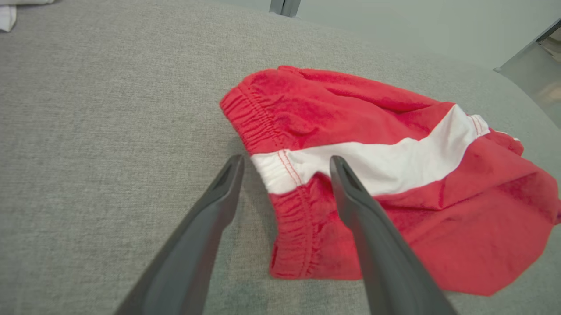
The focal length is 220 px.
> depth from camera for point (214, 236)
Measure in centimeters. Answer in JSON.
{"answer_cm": 7.3}
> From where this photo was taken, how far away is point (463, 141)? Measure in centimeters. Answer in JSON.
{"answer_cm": 17.1}
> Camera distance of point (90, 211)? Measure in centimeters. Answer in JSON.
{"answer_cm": 11.6}
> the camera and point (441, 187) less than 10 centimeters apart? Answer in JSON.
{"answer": false}
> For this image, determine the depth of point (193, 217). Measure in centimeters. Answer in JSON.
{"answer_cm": 7.1}
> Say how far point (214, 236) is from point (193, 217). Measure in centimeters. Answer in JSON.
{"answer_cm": 1.0}
